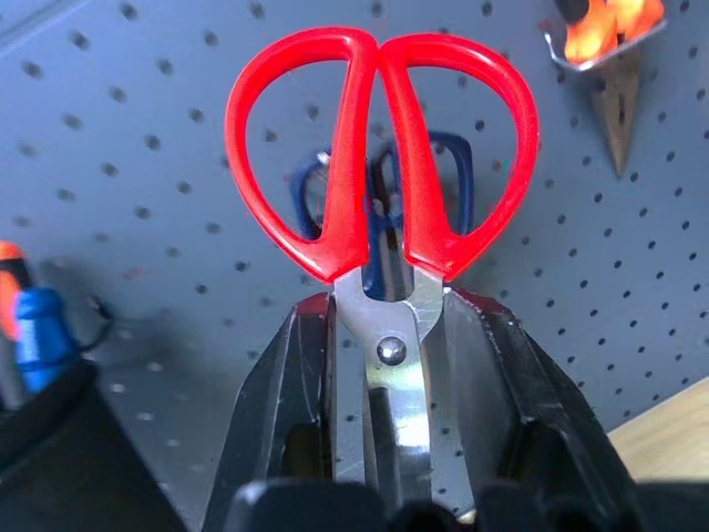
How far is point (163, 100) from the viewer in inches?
7.79

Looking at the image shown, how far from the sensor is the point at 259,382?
0.07 metres

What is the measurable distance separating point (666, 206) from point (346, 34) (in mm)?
240

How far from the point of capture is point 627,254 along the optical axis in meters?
0.27

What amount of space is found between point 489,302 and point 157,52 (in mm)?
184

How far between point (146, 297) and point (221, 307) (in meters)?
0.04

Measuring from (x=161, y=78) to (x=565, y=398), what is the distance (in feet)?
0.67

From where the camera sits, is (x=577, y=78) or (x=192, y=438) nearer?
(x=577, y=78)

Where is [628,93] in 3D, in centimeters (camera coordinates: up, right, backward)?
(9.4, 14.6, -22.8)

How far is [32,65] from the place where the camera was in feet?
0.61

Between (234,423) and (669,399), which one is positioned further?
(669,399)

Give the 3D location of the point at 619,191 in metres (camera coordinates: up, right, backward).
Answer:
(0.046, 0.155, -0.251)

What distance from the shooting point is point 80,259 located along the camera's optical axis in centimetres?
21.6

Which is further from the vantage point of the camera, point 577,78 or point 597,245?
point 597,245

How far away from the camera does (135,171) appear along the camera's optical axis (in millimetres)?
206

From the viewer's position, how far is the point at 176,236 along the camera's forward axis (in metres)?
0.22

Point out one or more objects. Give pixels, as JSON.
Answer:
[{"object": "red scissors", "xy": [382, 155]}]

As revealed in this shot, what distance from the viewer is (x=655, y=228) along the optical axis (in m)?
0.26
